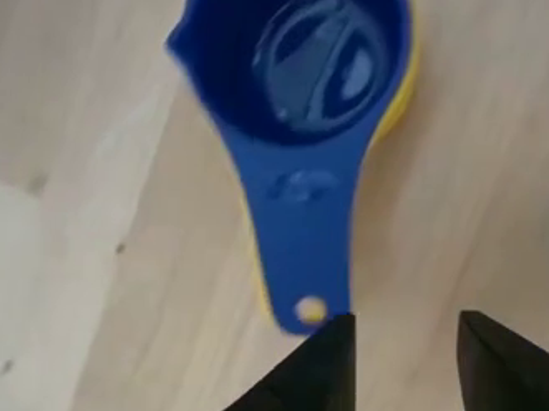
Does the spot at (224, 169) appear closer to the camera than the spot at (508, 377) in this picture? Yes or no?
no
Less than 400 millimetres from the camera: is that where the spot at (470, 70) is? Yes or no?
yes
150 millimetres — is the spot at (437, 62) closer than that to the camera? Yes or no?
no
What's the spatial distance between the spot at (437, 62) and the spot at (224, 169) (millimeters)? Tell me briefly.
Just about 98 millimetres.
